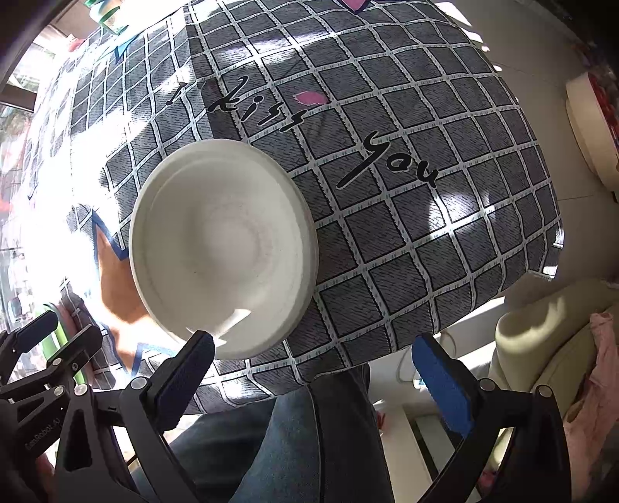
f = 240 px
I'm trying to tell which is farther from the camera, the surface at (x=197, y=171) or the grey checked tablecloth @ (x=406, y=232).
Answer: The grey checked tablecloth @ (x=406, y=232).
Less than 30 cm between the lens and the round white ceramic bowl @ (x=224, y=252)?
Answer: Yes.
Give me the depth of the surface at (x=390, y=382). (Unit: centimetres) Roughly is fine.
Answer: 75 cm.
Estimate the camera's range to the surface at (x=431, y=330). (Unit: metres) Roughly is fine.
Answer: 0.18 m.
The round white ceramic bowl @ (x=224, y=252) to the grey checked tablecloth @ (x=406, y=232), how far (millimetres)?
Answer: 134 mm.
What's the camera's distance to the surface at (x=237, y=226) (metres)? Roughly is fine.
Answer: 0.16 m.
